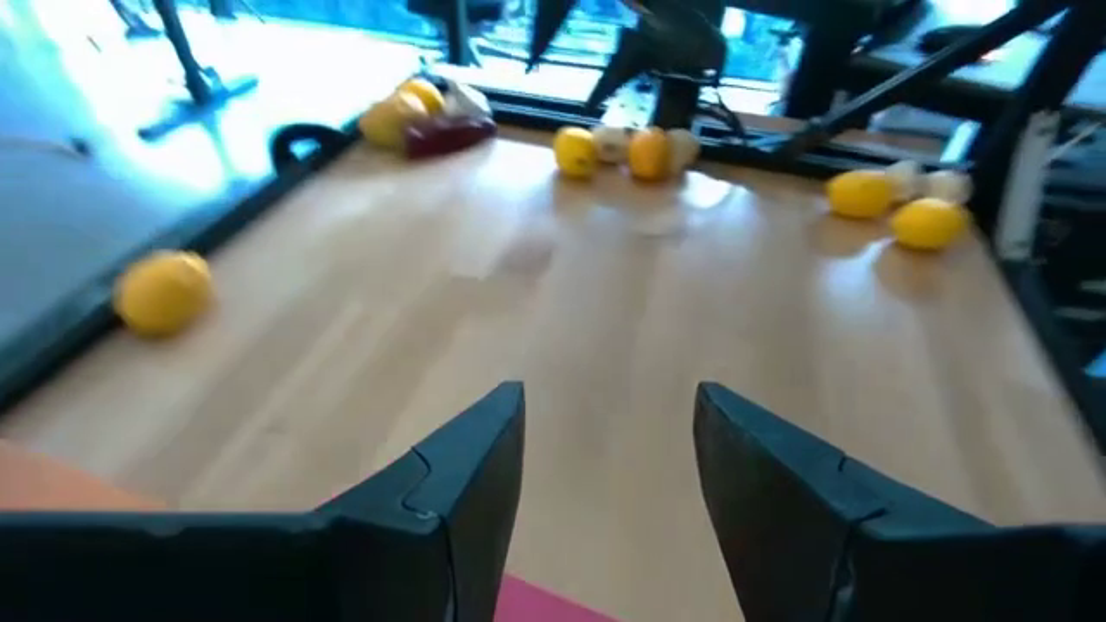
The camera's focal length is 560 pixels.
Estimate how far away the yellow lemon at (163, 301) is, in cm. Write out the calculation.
Actual size ≈ 6.4 cm
Edges: (163, 251), (163, 336)
Size in the image = 336 − 251 = 85 px
Distance = focal length × actual size / size in the image = 560 × 6.4 / 85 = 42.2 cm
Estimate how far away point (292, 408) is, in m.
0.381
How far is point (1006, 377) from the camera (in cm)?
43.8
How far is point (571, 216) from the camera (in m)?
0.578
